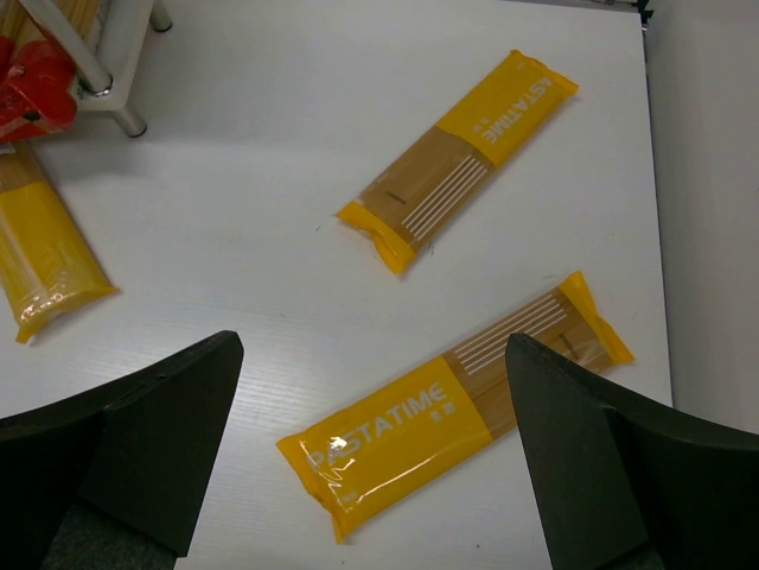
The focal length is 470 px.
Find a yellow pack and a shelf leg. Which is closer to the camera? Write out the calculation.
Yellow pack: pixel (368, 456), depth ≈ 38.2 cm
Shelf leg: pixel (127, 118), depth ≈ 49.3 cm
Compare the depths: 38.2 < 49.3
Closer: yellow pack
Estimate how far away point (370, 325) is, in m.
0.442
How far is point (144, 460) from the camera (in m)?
0.093
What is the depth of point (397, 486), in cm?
37.7
